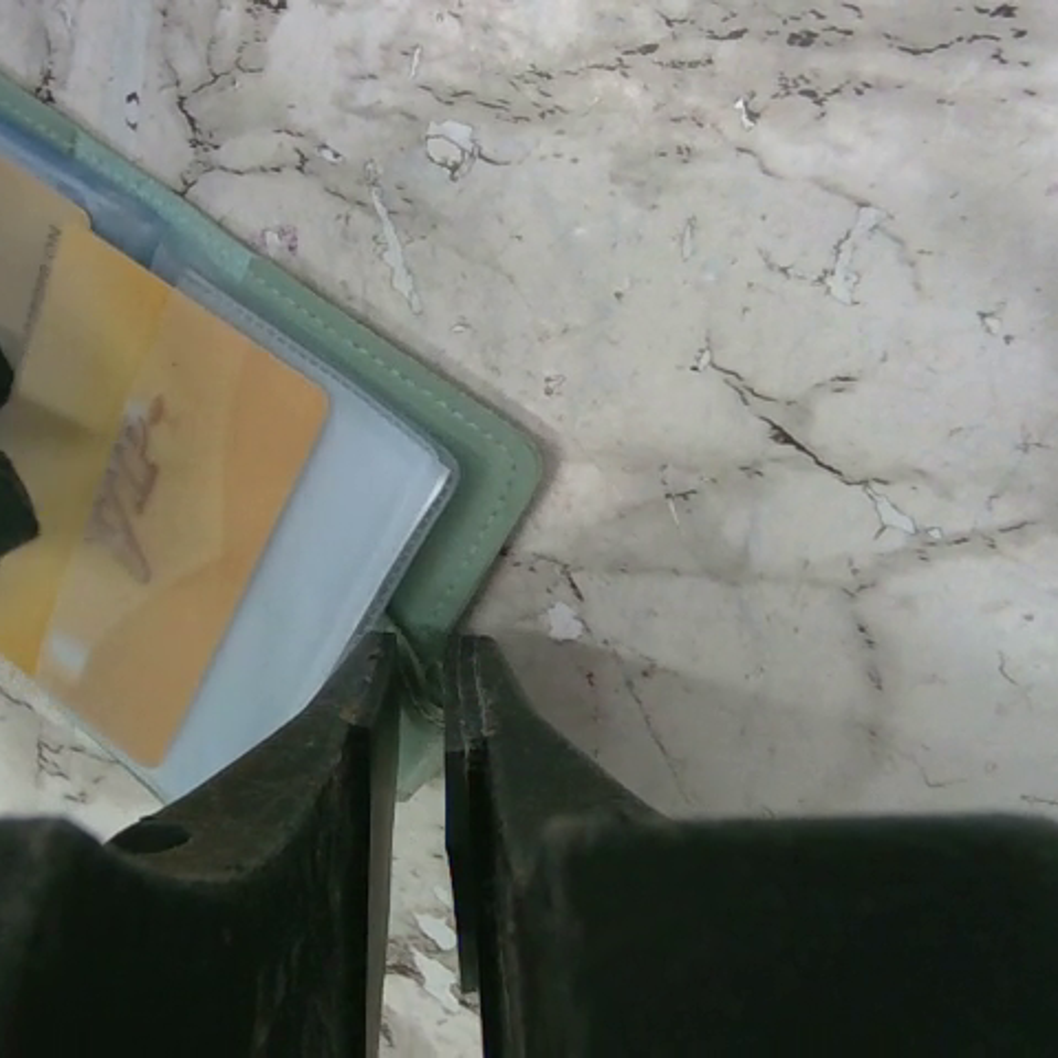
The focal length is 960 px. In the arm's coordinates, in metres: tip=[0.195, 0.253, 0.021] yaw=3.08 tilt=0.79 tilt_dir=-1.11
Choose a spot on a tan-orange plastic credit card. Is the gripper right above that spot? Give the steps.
Tan-orange plastic credit card: at (162, 424)
Where the gripper would land: (455, 634)
Error right in the image ≈ -0.046 m
Error up in the image ≈ 0.034 m
Image right, in the arm's axes = (cos(yaw), sin(yaw)) = (cos(3.08), sin(3.08)) = (-0.998, 0.062)
Image up, in the arm's axes = (-sin(yaw), cos(yaw)) = (-0.062, -0.998)
Move = error right × image right + error up × image up = -0.046 × (-0.998, 0.062) + 0.034 × (-0.062, -0.998) = (0.044, -0.037) m
Target = tip + move = (0.195, 0.253) + (0.044, -0.037) = (0.239, 0.216) m
Distance to move = √(0.044² + (-0.037)²) = 0.057 m
Lined up (within 0.02 m)? 0.057 ≥ 0.02, so no
